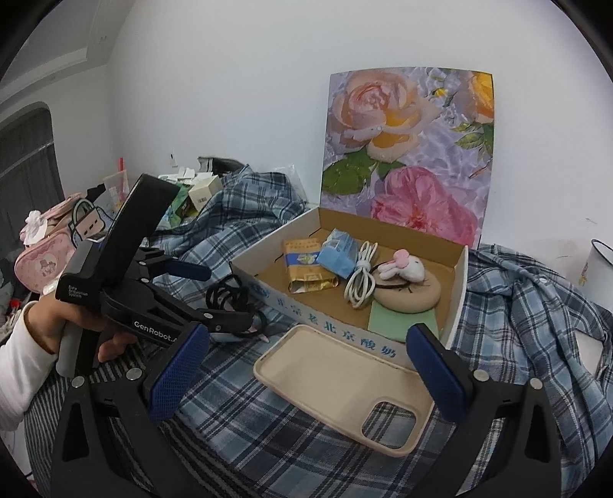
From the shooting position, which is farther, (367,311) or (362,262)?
(362,262)

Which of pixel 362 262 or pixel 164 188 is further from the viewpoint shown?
pixel 362 262

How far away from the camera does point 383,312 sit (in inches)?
8.59

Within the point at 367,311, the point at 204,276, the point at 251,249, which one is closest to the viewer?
the point at 367,311

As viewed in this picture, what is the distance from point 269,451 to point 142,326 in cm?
12.1

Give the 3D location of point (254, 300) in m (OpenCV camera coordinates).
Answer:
(-0.057, 0.051, 0.259)

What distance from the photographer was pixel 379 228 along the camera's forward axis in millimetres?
321

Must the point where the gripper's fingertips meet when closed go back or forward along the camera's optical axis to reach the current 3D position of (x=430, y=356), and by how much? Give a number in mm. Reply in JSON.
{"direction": "back", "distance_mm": 49}

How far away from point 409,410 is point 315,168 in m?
0.474

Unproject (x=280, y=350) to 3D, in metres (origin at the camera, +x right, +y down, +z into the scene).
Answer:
(-0.023, 0.086, 0.203)

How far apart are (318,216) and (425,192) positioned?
0.568 ft

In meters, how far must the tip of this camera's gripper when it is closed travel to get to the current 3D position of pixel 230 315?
0.076

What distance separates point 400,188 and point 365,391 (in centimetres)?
29.3

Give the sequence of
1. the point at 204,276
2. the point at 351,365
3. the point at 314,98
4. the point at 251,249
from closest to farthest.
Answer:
the point at 351,365 < the point at 204,276 < the point at 251,249 < the point at 314,98

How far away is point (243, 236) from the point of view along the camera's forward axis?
14.37 inches

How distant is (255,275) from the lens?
11.73 inches

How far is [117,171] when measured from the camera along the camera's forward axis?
1.971 m

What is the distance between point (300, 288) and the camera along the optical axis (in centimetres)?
26.8

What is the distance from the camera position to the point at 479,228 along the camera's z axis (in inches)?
10.49

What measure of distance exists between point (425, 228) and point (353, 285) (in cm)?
17.0

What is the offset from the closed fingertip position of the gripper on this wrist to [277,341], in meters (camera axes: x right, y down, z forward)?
(-0.027, 0.042, 0.076)

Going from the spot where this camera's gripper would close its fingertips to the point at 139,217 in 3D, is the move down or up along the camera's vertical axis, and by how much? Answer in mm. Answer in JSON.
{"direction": "up", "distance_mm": 60}

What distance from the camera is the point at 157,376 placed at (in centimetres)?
6.2

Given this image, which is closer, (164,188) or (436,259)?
(164,188)

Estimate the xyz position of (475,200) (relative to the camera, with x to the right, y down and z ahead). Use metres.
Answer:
(0.239, -0.078, 0.261)

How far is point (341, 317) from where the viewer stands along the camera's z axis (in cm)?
23.1

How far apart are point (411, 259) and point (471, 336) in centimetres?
10.6
